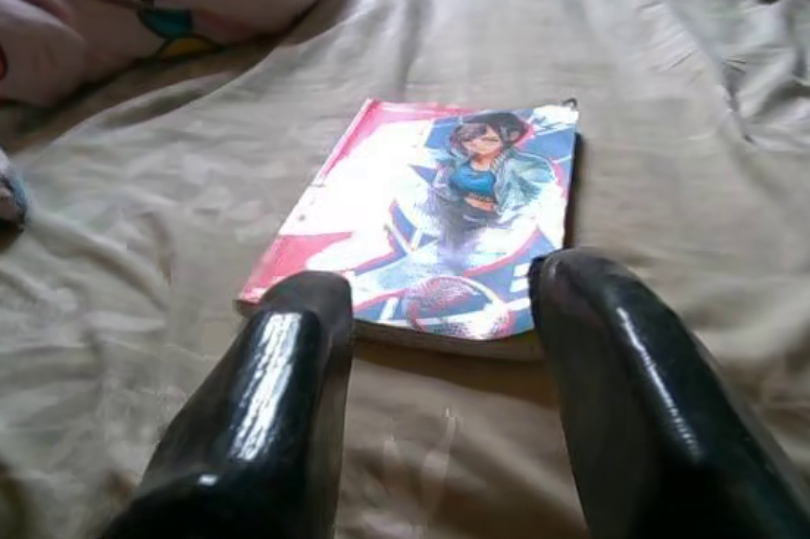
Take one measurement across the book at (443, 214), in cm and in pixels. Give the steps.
True size ~ 15.0 cm
Edges: (301, 195), (565, 231)
Apparent size = sqrt((565 - 301)**2 + (231 - 195)**2) = 266 px
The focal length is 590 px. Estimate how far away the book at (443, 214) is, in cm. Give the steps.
Distance = focal length * true size / apparent size = 590 * 15.0 / 266 = 33.3 cm
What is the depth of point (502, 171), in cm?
33.9
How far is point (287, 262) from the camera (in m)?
0.29
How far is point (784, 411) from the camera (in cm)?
23.3
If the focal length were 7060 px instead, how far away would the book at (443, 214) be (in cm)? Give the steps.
Distance = focal length * true size / apparent size = 7060 * 15.0 / 266 = 398.1 cm
